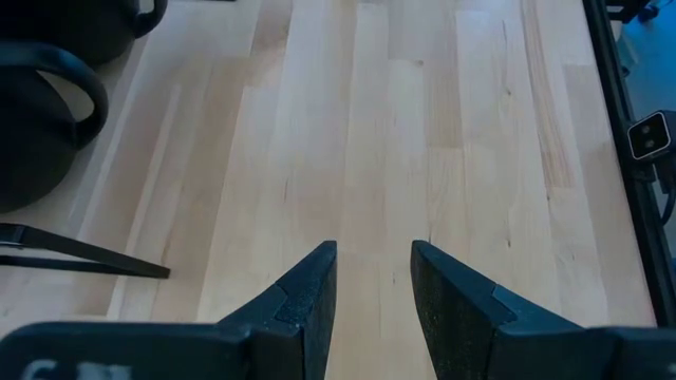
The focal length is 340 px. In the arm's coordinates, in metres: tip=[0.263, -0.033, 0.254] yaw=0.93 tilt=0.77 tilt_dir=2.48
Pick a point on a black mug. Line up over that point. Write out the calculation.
Black mug: at (92, 27)
Spot straight below the gripper: (348, 316)
Error right in the picture ≈ -0.185 m
Error up in the picture ≈ 0.178 m
Picture right, in the arm's axes = (cos(yaw), sin(yaw)) = (cos(0.93), sin(0.93)) = (0.598, 0.802)
Picture up, in the arm's axes = (-sin(yaw), cos(yaw)) = (-0.802, 0.598)
Move = error right × picture right + error up × picture up = -0.185 × (0.598, 0.802) + 0.178 × (-0.802, 0.598) = (-0.253, -0.042) m
Goal = tip + move = (0.263, -0.033) + (-0.253, -0.042) = (0.010, -0.075) m
Distance to move = √((-0.253)² + (-0.042)²) = 0.256 m
Lined up to begin with (within 0.02 m)? 0.256 ≥ 0.02, so no
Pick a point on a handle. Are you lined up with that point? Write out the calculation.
Handle: at (36, 56)
Spot straight below the gripper: (348, 316)
Error right in the picture ≈ -0.168 m
Error up in the picture ≈ 0.110 m
Picture right, in the arm's axes = (cos(yaw), sin(yaw)) = (cos(0.93), sin(0.93)) = (0.598, 0.802)
Picture up, in the arm's axes = (-sin(yaw), cos(yaw)) = (-0.802, 0.598)
Move = error right × picture right + error up × picture up = -0.168 × (0.598, 0.802) + 0.110 × (-0.802, 0.598) = (-0.189, -0.069) m
Goal = tip + move = (0.263, -0.033) + (-0.189, -0.069) = (0.074, -0.102) m
Distance to move = √((-0.189)² + (-0.069)²) = 0.201 m
Lined up (within 0.02 m)? 0.201 ≥ 0.02, so no
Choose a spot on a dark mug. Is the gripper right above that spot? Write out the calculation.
Dark mug: at (43, 136)
Spot straight below the gripper: (348, 316)
Error right in the picture ≈ -0.190 m
Error up in the picture ≈ 0.089 m
Picture right, in the arm's axes = (cos(yaw), sin(yaw)) = (cos(0.93), sin(0.93)) = (0.598, 0.802)
Picture up, in the arm's axes = (-sin(yaw), cos(yaw)) = (-0.802, 0.598)
Move = error right × picture right + error up × picture up = -0.190 × (0.598, 0.802) + 0.089 × (-0.802, 0.598) = (-0.185, -0.099) m
Goal = tip + move = (0.263, -0.033) + (-0.185, -0.099) = (0.078, -0.132) m
Distance to move = √((-0.185)² + (-0.099)²) = 0.210 m
Lined up (within 0.02 m)? 0.210 ≥ 0.02, so no
